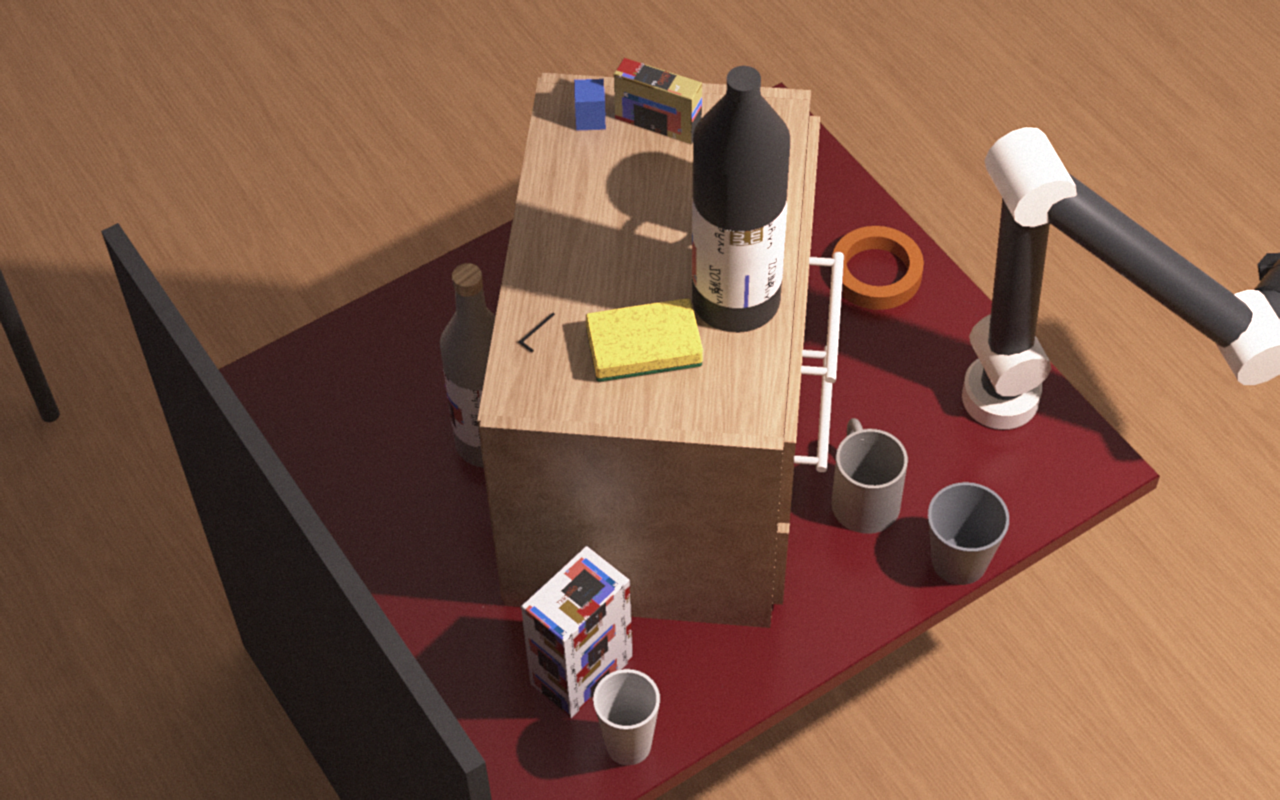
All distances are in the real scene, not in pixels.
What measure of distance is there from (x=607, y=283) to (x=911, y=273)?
1.769 ft

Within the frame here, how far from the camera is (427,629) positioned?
7.615ft

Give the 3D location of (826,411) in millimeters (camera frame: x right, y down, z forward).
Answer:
(203, 13, 2361)

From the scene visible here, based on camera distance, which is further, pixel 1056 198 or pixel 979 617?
pixel 979 617

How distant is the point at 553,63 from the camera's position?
363.5 centimetres

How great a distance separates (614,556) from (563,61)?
1591mm

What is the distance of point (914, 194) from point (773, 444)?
1.501m

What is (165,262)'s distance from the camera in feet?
11.162

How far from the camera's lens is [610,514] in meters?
2.160

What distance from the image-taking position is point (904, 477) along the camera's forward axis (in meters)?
2.334

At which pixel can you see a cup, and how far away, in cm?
[965, 531], 236.2 cm

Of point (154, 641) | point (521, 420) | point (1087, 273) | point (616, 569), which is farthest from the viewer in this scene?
point (1087, 273)

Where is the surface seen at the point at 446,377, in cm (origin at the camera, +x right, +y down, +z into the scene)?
(-20.8, -2.4, 233.1)

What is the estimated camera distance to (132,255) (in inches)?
88.48

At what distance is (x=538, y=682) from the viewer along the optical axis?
226.0 centimetres

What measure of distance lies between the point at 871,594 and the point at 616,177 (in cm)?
52.8

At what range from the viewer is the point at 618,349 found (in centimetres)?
207.3
